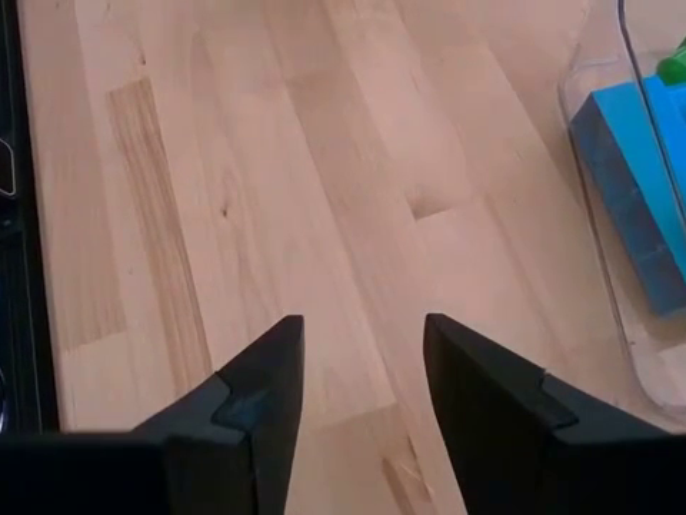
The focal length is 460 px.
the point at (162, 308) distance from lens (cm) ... 28.0
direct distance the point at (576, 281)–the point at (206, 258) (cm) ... 22.1
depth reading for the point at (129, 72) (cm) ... 34.2
